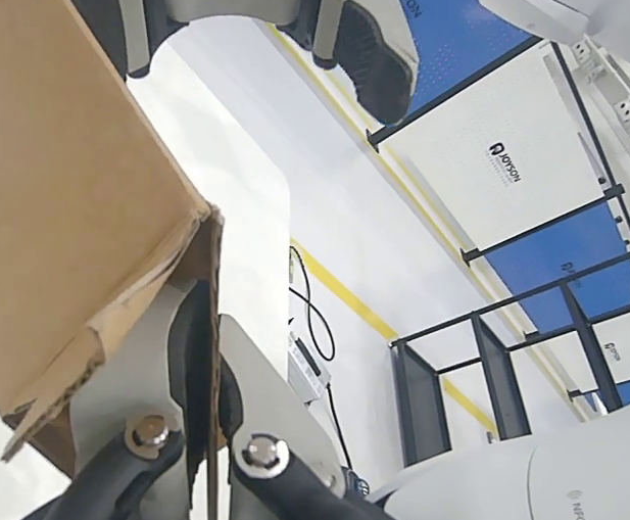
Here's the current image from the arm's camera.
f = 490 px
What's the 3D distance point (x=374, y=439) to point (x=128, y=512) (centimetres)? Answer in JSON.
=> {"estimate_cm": 193}
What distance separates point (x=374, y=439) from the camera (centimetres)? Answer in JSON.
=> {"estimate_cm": 187}
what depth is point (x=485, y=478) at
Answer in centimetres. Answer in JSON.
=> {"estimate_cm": 49}
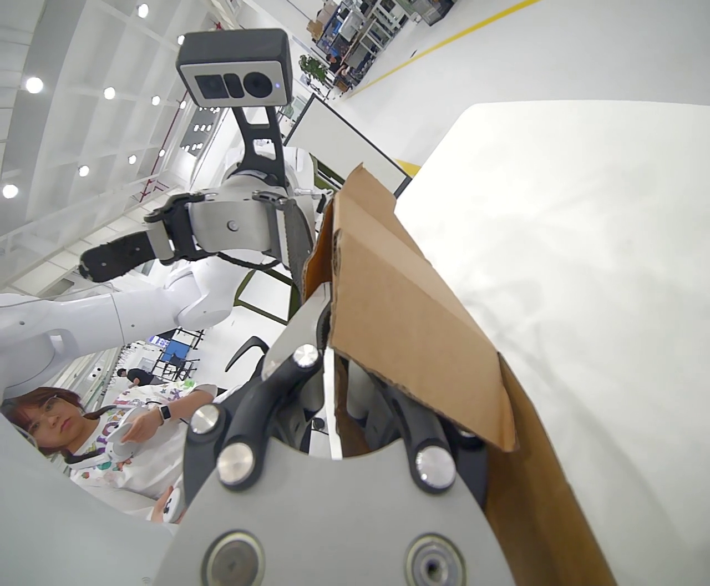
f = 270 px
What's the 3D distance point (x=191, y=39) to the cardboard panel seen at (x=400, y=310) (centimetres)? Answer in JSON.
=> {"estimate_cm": 20}
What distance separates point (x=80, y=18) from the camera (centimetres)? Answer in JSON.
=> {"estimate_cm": 287}
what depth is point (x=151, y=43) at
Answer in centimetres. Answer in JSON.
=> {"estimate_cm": 417}
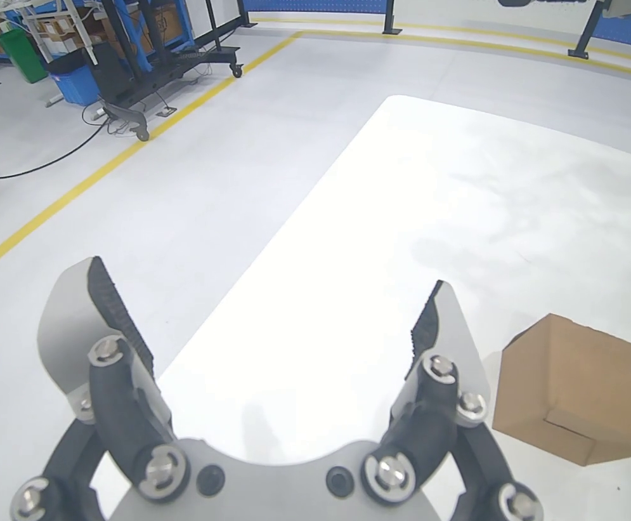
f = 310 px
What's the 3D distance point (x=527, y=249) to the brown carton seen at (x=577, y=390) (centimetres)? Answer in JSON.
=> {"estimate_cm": 23}
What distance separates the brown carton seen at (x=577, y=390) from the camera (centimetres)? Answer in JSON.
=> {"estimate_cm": 22}
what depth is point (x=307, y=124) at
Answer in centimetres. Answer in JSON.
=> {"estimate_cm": 180}
